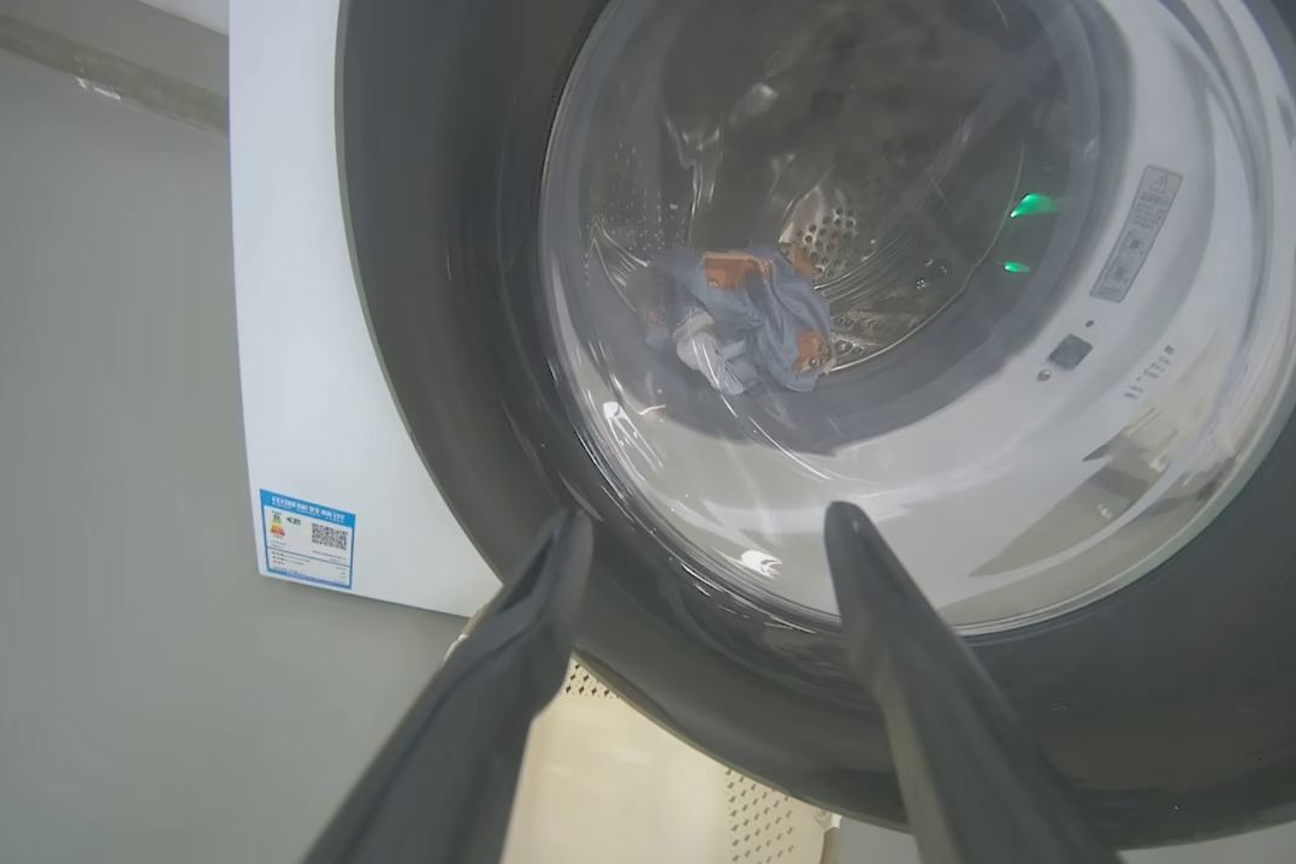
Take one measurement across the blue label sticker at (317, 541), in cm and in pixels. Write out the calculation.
Real size ≈ 6.9 cm
Opposite edges: (262, 530), (353, 549)
Apparent size = √((353 - 262)² + (549 - 530)²) = 93 px
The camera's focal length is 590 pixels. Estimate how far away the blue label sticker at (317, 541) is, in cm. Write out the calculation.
Distance from the camera = focal length × real size / apparent size = 590 × 6.9 / 93 = 43.8 cm
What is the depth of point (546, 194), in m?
0.301
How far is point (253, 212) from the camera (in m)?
0.305
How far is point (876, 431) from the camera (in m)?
0.439
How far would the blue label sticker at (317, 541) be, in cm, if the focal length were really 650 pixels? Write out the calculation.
Distance from the camera = focal length × real size / apparent size = 650 × 6.9 / 93 = 48.2 cm
